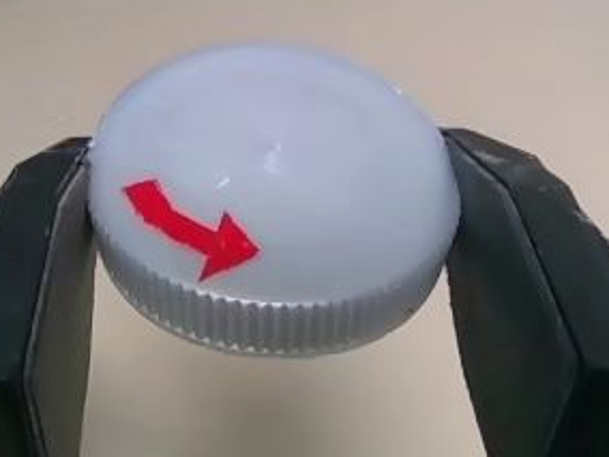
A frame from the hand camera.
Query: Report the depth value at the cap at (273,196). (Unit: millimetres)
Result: 116 mm.
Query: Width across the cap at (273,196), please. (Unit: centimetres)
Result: Around 5 cm across.
